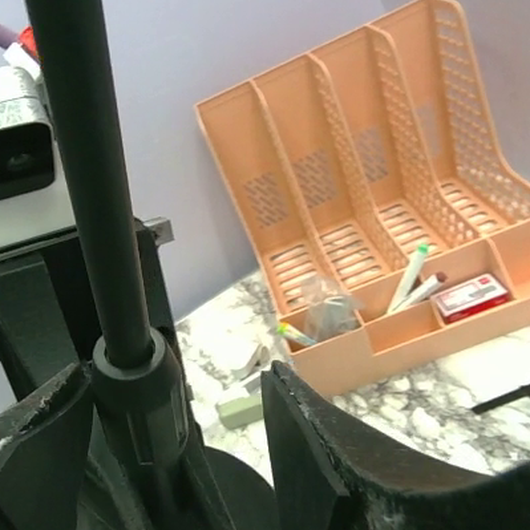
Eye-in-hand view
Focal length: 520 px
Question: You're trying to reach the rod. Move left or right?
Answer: left

